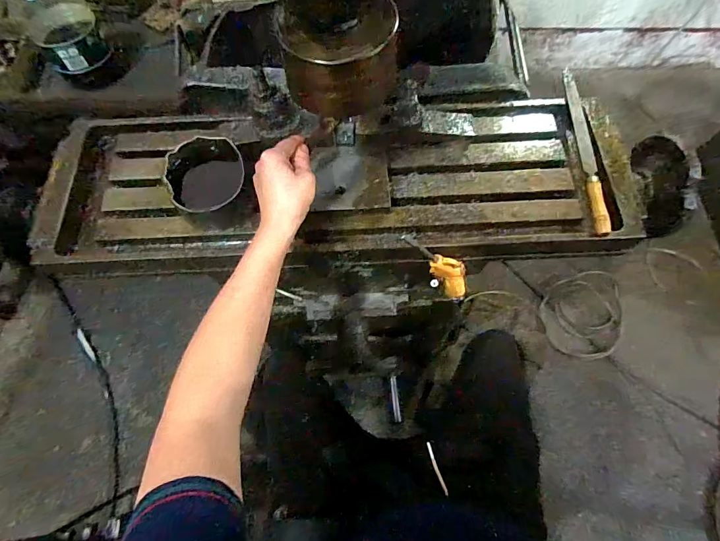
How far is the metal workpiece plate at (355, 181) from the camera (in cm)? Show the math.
Edge pixels: (316, 177), (389, 177)
Real span ≈ 9.8 cm
Span in pixels = 389 − 316 = 73 px
Focal length ≈ 400 px
Depth = focal length × real span / span in pixels = 400 × 9.8 / 73 = 53.7 cm
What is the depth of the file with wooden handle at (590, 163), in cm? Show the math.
Edge pixels: (567, 70), (602, 236)
Real span ≈ 23.9 cm
Span in pixels = √((602 − 567)² + (236 − 70)²) = 170 px
Depth = focal length × real span / span in pixels = 400 × 23.9 / 170 = 56.2 cm
